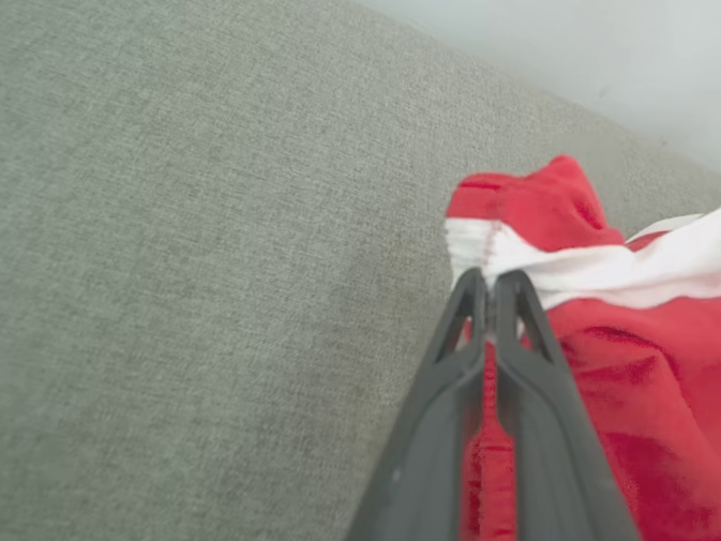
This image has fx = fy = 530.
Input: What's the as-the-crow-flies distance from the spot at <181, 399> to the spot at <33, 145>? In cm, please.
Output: about 8.8 cm
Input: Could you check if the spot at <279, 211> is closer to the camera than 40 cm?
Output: yep
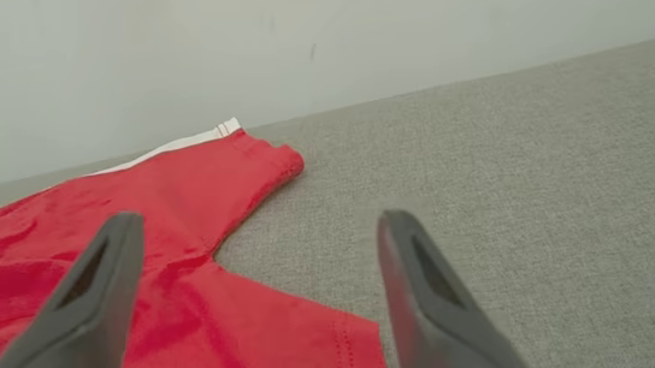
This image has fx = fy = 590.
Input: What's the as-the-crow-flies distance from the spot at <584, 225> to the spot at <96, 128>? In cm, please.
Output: about 53.2 cm
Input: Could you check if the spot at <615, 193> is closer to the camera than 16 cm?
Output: nope
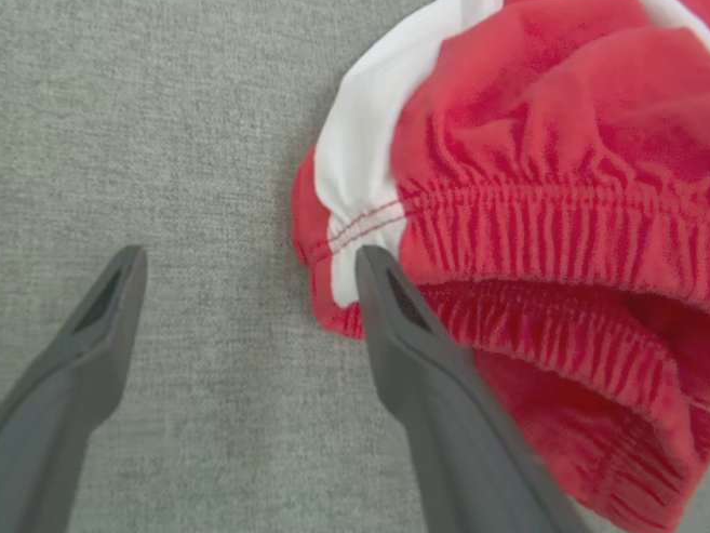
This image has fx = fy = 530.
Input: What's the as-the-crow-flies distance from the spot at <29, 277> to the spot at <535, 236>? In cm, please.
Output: about 9.8 cm
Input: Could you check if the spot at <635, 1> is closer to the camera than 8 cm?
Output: nope
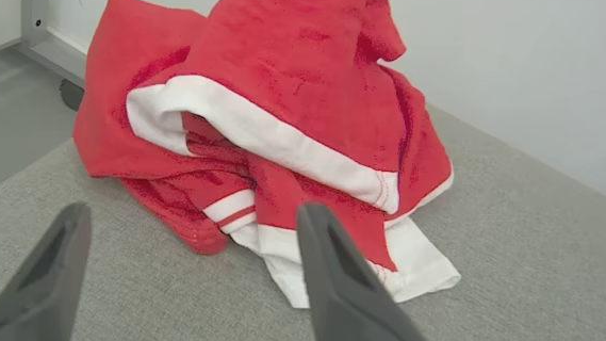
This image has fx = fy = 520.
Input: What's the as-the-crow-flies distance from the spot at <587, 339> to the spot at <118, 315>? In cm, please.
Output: about 25.6 cm
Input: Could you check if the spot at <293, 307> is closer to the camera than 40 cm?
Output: yep
